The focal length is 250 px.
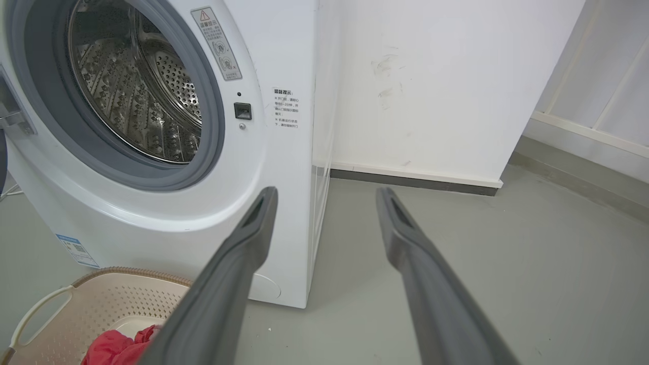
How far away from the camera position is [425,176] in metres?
0.99

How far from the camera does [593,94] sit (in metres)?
1.07

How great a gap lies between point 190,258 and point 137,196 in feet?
0.53

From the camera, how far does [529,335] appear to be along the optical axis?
0.55 metres

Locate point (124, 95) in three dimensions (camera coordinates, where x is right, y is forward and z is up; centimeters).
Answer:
(-52.3, 64.8, 22.5)

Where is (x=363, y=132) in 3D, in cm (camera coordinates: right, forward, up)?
(15.2, 94.2, 18.0)

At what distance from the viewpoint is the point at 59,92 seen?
16.10 inches

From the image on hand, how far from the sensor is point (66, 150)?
43.3 centimetres

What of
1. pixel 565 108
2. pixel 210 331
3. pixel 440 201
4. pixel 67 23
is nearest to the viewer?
pixel 210 331

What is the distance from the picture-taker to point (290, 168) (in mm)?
360

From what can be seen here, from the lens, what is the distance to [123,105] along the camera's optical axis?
0.64m

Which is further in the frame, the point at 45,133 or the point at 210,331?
the point at 45,133

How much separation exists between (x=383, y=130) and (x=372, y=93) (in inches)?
5.58

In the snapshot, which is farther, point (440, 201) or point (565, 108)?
point (565, 108)

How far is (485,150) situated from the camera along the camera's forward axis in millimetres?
896

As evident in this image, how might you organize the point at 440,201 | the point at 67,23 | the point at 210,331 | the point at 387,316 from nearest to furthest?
the point at 210,331 < the point at 67,23 < the point at 387,316 < the point at 440,201

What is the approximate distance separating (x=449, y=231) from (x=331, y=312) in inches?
19.23

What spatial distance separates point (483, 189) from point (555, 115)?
637mm

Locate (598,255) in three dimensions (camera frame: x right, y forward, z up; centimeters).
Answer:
(87.6, 74.6, -24.2)

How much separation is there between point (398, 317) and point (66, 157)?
765 millimetres

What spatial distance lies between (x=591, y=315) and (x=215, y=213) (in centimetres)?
92.8

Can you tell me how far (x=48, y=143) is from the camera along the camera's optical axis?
1.405 feet

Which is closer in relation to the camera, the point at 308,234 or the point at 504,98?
the point at 308,234
